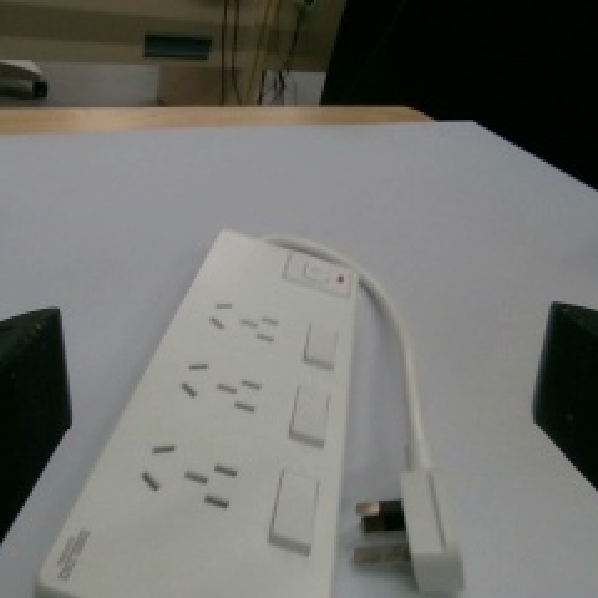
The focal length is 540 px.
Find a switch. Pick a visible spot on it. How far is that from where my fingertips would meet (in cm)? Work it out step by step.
Where the fingertips would meet: pixel (290, 335), depth ≈ 11.4 cm
Switch: pixel (297, 492), depth ≈ 19.1 cm
Forward = object depth - fingertip depth = 19.1 - 11.4 = 7.7 cm
Right of the fingertips ≈ 0.9 cm
Down from the fingertips ≈ 6.1 cm
Total distance = √(forward² + right² + down²) = √(7.7² + 0.9² + 6.1²) = 9.9 cm
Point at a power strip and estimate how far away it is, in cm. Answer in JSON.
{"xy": [203, 519], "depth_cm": 17.6}
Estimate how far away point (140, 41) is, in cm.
153.9
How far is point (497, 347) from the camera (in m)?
0.328
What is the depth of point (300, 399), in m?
0.225
